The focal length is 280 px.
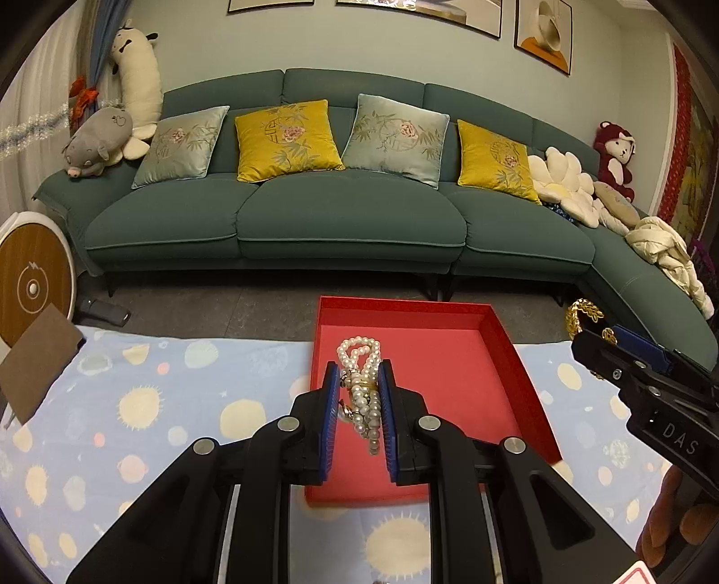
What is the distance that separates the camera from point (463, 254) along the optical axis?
853 mm

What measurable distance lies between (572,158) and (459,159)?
861mm

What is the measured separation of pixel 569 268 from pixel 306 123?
4.001ft

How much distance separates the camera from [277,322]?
2.987ft

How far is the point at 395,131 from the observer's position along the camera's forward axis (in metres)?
0.978

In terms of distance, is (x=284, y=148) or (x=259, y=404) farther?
(x=284, y=148)

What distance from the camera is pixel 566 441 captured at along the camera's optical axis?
0.804 feet

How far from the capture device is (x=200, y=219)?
710 millimetres

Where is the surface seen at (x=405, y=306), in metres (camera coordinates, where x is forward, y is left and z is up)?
(0.359, -0.057, -0.005)

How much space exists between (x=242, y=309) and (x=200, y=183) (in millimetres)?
508

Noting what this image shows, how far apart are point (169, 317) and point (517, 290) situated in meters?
1.512

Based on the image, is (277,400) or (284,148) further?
(284,148)

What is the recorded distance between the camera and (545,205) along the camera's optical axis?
105.6 cm

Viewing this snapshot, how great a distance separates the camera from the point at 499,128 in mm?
1150

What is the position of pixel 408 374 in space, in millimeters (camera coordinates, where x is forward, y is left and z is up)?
(322, -56, -87)

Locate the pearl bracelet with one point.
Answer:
(359, 386)

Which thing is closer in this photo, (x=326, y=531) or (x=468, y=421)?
(x=326, y=531)

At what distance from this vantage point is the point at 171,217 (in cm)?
70.0
